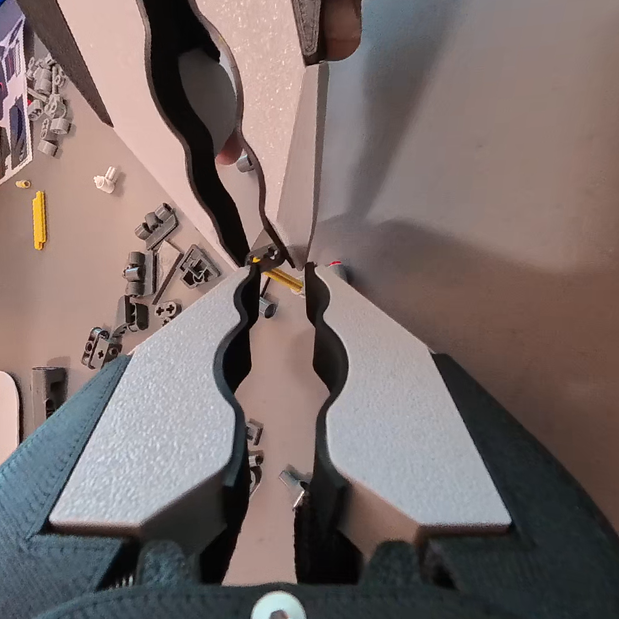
In this image, the depth of the spot at pixel <500, 323> is roughly 6.0 inches.
Measured from the camera, the spot at pixel <503, 14> is 6.7 inches away.
Weighing the spot at pixel <145, 326> against the spot at pixel <175, 522> for camera distance, the nearer is the spot at pixel <175, 522>.
The z-distance from the camera to the spot at pixel <76, 153> is 11.5 inches.
